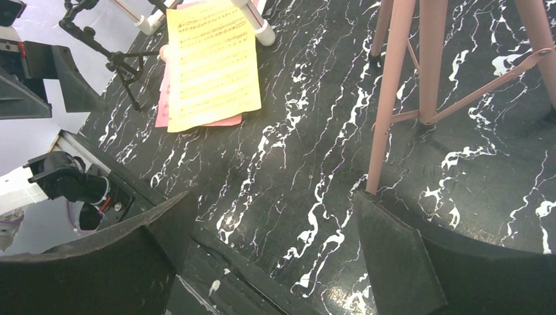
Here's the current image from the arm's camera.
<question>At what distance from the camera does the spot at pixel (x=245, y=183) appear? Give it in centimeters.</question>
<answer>I'd estimate 49.8 centimeters.</answer>
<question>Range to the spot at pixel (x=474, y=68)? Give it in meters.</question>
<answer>Depth: 0.396 meters.</answer>
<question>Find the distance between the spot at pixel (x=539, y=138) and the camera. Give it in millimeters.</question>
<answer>Its depth is about 339 millimeters.</answer>
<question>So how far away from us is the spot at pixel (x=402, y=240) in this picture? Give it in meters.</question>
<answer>0.092 meters from the camera.</answer>
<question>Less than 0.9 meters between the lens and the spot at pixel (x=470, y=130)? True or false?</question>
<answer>true</answer>
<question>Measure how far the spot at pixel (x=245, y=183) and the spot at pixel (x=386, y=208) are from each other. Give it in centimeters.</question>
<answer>Just about 39.9 centimeters.</answer>
